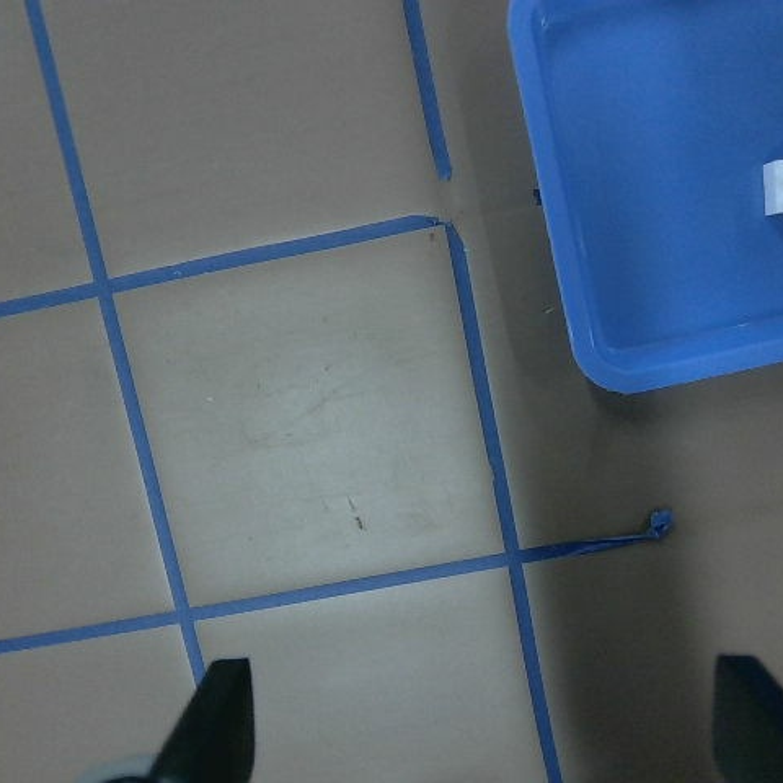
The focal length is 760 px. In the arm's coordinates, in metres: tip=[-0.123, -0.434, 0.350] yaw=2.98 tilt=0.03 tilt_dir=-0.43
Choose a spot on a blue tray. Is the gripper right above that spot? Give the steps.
Blue tray: pixel (661, 101)
Where the gripper would land: (467, 423)
Offset right in the image ≈ 0.128 m
Offset up in the image ≈ 0.206 m
Image right, in the arm's axes = (cos(yaw), sin(yaw)) = (cos(2.98), sin(2.98)) = (-0.987, 0.161)
Image up, in the arm's axes = (-sin(yaw), cos(yaw)) = (-0.161, -0.987)
Move = offset right × image right + offset up × image up = 0.128 × (-0.987, 0.161) + 0.206 × (-0.161, -0.987) = (-0.160, -0.183) m
New position = tip + move = (-0.123, -0.434) + (-0.160, -0.183) = (-0.283, -0.617) m
Distance to move = √((-0.160)² + (-0.183)²) = 0.243 m
Lined up (within 0.02 m)? 0.243 ≥ 0.02, so no
